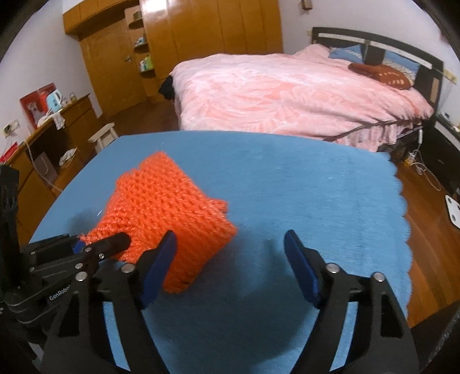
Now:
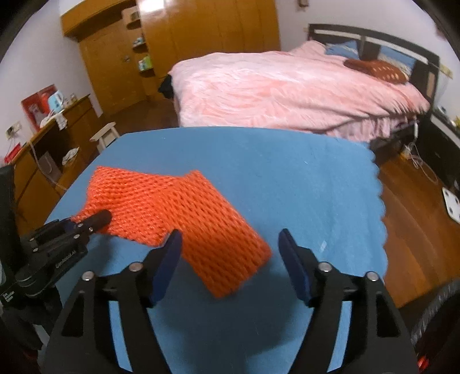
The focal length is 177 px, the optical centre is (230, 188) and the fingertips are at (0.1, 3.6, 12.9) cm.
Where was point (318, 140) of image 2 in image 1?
[337, 149]
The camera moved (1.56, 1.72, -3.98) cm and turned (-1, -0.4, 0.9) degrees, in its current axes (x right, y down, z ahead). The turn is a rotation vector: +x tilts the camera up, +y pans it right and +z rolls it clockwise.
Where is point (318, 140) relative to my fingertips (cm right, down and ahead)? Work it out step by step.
In image 1: (337, 149)
Lens distortion: too large to triangulate
Depth by eye ≈ 26.5 cm
Right of the camera ≈ 14.9 cm
Down from the camera ≈ -8.2 cm
From the fingertips = (right, down, depth) - fingertips = (14.9, -8.2, 26.5) - (0.1, 3.6, 12.9) = (14.8, -11.8, 13.6) cm
Between the fingers? no
